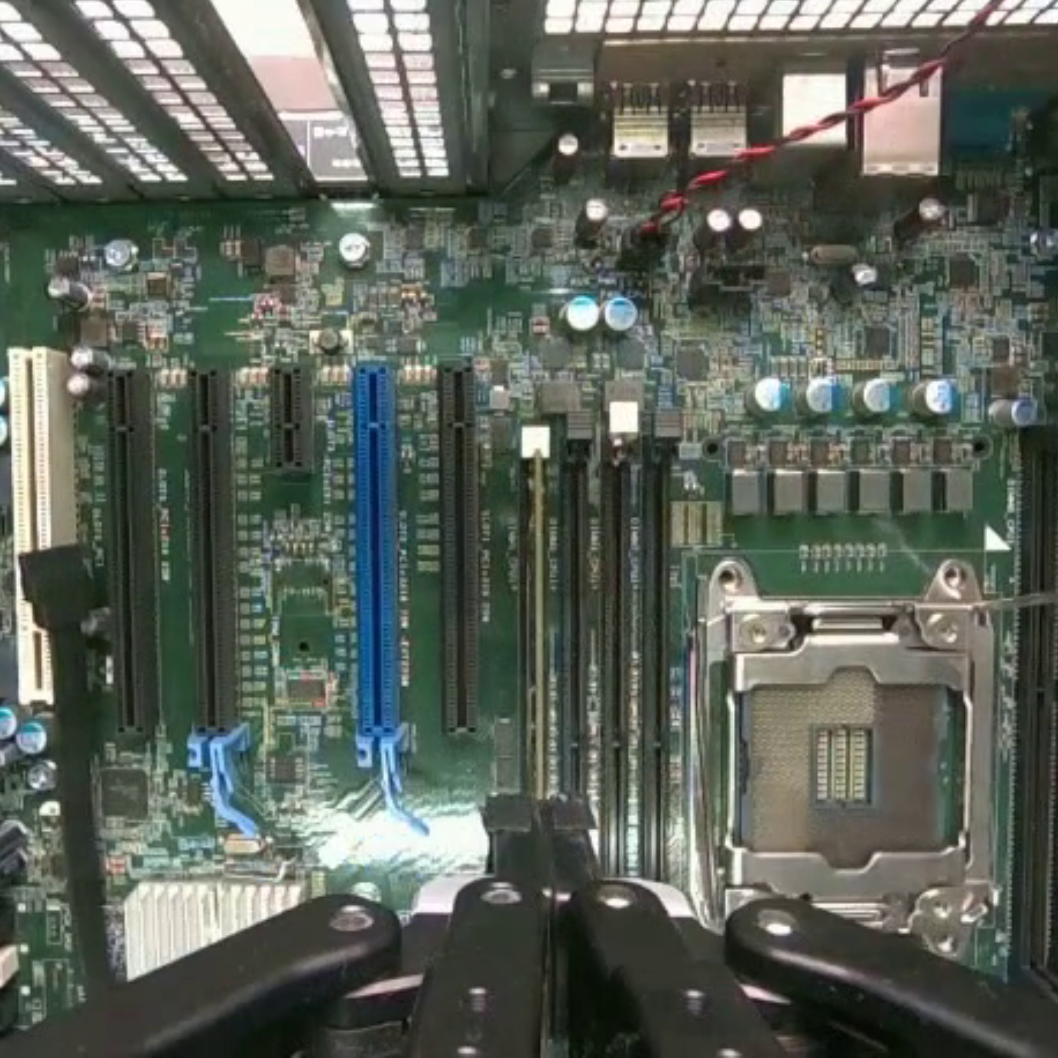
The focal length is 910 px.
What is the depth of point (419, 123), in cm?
18.3
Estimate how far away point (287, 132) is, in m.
0.188
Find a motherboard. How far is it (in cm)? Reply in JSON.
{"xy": [463, 502], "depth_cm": 22.8}
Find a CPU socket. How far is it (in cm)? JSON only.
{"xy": [853, 724], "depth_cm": 22.9}
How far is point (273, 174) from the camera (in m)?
0.213
